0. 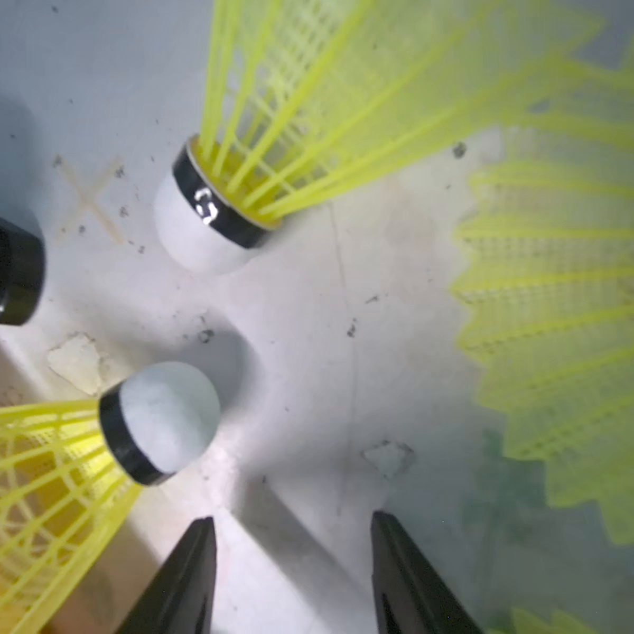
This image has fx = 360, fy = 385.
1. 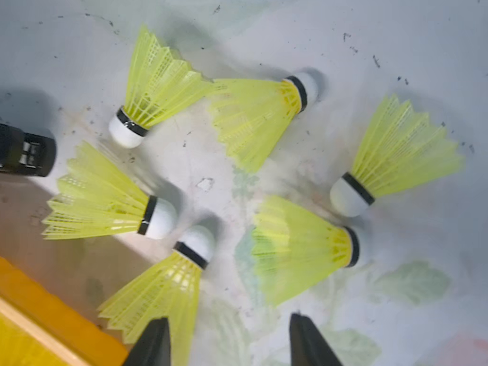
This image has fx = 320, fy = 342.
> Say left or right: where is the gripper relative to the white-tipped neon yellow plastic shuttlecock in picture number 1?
Right
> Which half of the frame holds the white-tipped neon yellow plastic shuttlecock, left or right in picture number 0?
Right
